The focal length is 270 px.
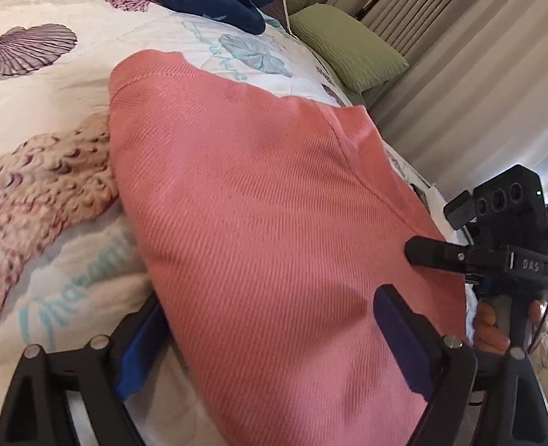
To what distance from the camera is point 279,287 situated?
0.325ft

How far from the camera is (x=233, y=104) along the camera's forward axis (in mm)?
143

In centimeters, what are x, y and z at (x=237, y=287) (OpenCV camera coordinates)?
(-1.3, 2.2, 8.9)

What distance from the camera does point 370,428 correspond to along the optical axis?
0.090 metres

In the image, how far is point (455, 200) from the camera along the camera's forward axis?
39.9cm

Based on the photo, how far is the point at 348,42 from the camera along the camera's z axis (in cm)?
83.9

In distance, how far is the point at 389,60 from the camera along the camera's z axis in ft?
2.617

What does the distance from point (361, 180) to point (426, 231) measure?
0.070m

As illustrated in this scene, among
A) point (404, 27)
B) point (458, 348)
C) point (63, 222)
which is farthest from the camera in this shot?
point (404, 27)

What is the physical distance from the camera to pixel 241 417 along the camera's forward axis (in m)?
0.071

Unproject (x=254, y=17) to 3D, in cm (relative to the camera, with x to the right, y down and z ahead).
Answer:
(-3.3, -33.3, 33.8)

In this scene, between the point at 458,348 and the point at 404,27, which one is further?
the point at 404,27

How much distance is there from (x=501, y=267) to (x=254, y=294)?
0.472 ft

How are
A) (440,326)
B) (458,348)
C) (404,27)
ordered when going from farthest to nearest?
(404,27) → (440,326) → (458,348)

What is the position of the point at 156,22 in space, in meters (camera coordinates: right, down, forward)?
(-0.135, -0.229, 0.220)

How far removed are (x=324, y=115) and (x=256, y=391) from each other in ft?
0.584

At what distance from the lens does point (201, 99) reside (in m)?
0.125

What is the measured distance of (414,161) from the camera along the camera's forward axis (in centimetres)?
105.7

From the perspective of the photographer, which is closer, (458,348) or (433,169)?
(458,348)

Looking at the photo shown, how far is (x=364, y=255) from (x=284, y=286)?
6.2cm

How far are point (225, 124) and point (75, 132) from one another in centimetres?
8.4

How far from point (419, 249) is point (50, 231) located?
0.663 ft

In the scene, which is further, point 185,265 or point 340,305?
point 340,305
